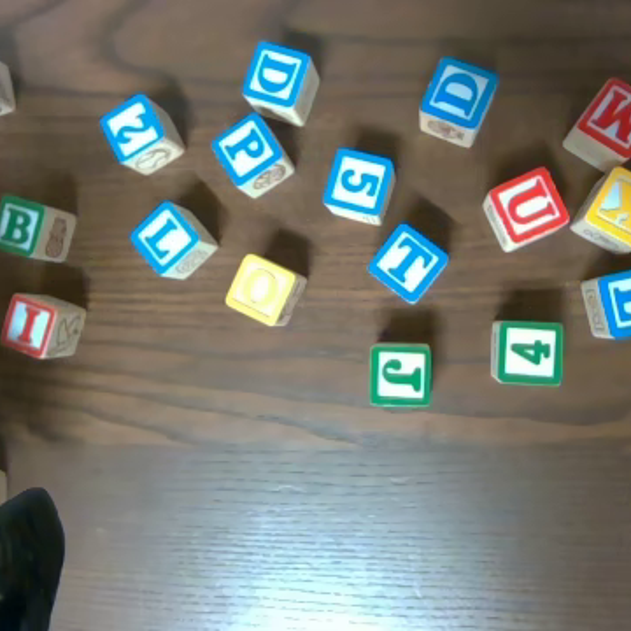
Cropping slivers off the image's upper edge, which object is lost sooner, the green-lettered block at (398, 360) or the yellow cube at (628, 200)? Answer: the yellow cube
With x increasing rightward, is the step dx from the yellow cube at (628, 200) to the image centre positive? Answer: no
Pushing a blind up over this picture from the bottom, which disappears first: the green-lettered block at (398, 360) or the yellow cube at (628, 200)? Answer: the green-lettered block
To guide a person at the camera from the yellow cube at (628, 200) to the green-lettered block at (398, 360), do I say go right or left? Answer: left
